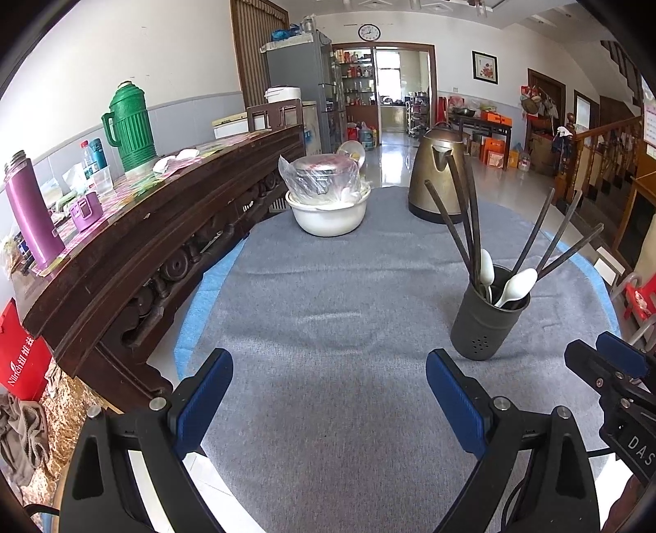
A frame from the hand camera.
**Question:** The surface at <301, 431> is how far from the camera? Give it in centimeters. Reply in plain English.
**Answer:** The surface at <301, 431> appears at a camera distance of 22.5 centimeters.

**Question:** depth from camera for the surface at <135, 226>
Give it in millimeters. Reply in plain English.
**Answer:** Relative to the camera, the surface at <135, 226> sits at a depth of 277 millimeters.

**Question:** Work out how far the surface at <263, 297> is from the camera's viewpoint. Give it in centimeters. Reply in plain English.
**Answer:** Relative to the camera, the surface at <263, 297> sits at a depth of 38.0 centimeters.

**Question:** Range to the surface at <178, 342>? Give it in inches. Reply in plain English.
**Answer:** In this image, the depth of the surface at <178, 342> is roughly 12.8 inches.

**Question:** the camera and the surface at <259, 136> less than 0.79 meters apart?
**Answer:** Yes

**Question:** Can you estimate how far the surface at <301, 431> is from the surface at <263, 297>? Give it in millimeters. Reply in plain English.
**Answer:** The estimated distance from the surface at <301, 431> to the surface at <263, 297> is 215 millimeters.

